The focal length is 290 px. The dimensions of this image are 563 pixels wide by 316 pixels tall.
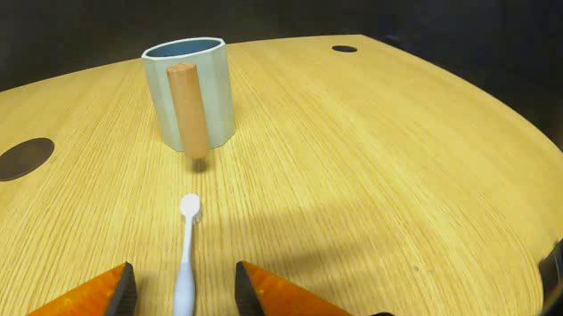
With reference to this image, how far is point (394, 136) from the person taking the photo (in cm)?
28.7

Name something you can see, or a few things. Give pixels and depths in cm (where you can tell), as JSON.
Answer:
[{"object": "white toothbrush", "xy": [182, 295], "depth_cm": 13.3}, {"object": "pale blue-grey cup", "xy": [192, 91]}, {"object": "wooden table", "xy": [391, 172], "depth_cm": 24.0}]

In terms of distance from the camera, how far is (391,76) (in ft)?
1.43

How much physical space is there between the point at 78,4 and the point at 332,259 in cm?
65.7

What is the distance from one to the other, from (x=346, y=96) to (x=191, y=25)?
39.2cm

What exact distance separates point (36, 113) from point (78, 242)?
13.80 inches

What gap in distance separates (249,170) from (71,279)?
16.9cm

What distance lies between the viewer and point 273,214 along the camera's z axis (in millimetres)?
200

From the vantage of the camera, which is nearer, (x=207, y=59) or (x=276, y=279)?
(x=276, y=279)

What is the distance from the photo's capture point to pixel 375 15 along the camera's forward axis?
2.049 ft

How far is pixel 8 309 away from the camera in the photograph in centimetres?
9.4

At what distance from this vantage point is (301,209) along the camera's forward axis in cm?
20.5

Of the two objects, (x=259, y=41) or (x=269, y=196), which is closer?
(x=269, y=196)

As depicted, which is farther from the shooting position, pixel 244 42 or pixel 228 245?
pixel 244 42

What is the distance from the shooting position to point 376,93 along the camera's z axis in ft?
1.24

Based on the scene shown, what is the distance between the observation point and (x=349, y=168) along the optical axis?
0.24 m

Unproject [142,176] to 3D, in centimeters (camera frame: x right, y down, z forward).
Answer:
(-11.8, 2.0, 22.4)

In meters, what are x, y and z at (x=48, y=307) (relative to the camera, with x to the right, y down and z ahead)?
(-0.087, 0.076, 0.072)
